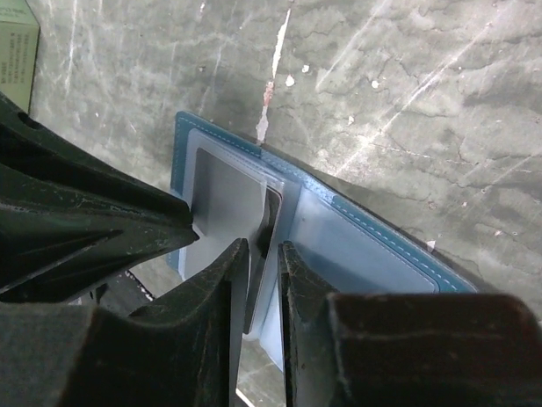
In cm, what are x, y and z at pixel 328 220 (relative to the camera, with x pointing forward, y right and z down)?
(13.9, 2.3, 0.7)

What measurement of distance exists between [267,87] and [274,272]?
84mm

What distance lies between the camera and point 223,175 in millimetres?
169

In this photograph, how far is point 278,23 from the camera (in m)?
0.133

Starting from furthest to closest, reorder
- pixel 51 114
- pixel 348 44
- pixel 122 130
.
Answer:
pixel 51 114 → pixel 122 130 → pixel 348 44

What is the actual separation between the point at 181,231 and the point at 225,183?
0.031 metres

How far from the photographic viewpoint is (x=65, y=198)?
0.123m

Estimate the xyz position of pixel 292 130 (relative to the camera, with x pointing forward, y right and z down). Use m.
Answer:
(0.143, 0.009, -0.030)

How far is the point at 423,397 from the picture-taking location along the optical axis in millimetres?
29

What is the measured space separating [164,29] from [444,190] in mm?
155

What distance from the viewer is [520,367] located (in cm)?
3.0

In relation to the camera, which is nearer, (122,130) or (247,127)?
(247,127)

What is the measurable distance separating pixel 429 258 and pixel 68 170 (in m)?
0.144

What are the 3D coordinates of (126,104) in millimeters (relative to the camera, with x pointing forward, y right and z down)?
(220, -92, -63)

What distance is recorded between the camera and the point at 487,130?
9.8cm

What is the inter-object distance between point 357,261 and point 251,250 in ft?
0.173

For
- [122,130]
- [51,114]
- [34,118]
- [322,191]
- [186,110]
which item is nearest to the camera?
[322,191]

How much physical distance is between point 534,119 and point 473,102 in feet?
0.052

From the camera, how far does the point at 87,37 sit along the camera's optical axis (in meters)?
0.229

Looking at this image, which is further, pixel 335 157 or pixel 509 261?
pixel 335 157

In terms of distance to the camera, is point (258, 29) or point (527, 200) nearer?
point (527, 200)

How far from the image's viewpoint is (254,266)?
0.165 metres

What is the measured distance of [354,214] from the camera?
0.131 metres
